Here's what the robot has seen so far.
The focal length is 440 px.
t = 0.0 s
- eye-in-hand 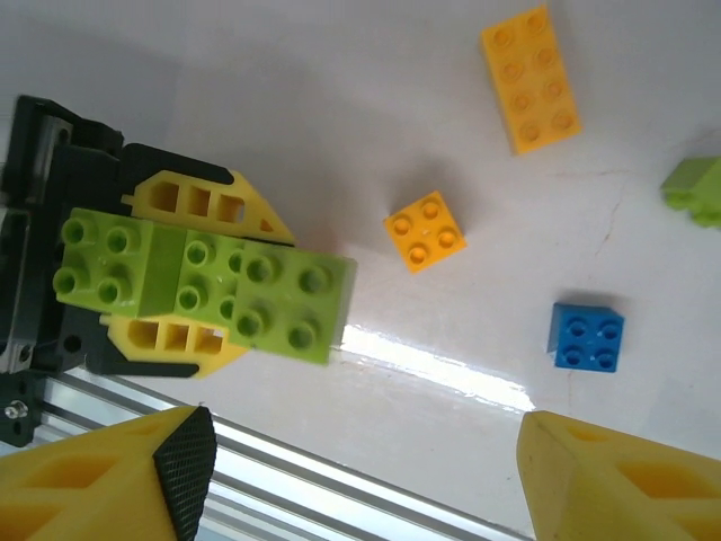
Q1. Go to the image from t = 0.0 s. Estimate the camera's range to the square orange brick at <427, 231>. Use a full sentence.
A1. Looking through the camera, the square orange brick at <427, 231> is about 218 mm away.

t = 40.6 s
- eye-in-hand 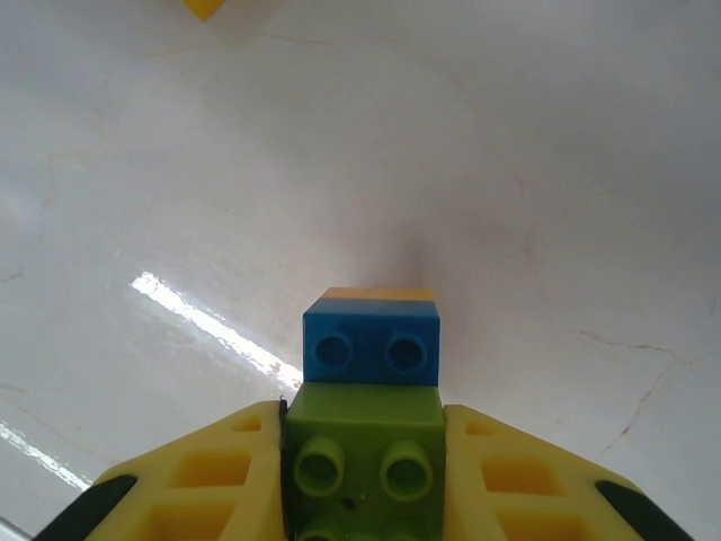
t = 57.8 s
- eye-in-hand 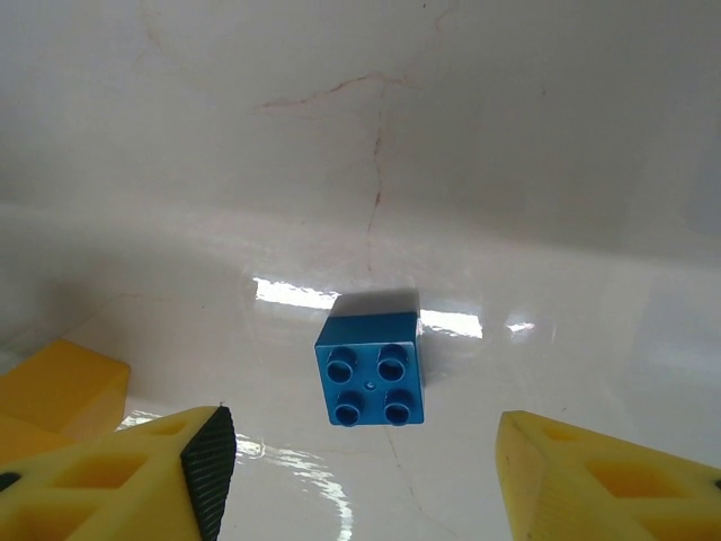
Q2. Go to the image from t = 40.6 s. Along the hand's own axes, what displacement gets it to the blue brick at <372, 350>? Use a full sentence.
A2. I can touch the blue brick at <372, 350> with my fingertips by moving 2 mm to the right, 13 mm up and 11 mm forward.

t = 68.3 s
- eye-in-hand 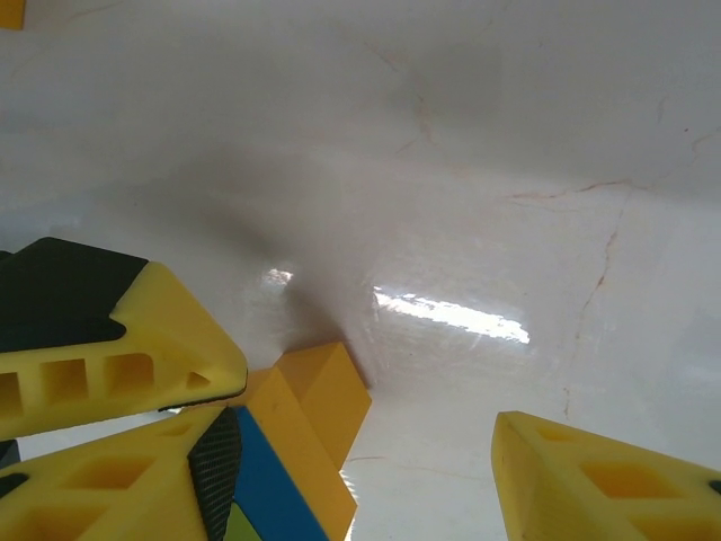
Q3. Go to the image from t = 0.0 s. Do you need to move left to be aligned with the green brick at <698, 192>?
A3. no

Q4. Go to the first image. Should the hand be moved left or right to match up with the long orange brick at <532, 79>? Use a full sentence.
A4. Relative to the gripper, the long orange brick at <532, 79> is on the right.

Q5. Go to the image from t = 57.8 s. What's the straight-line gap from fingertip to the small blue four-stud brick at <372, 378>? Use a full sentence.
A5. The small blue four-stud brick at <372, 378> is located 45 mm from the end effector's fingertips.

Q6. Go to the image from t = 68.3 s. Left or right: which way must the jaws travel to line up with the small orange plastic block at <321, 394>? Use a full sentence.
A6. To grasp the small orange plastic block at <321, 394>, the jaws have to slide left.

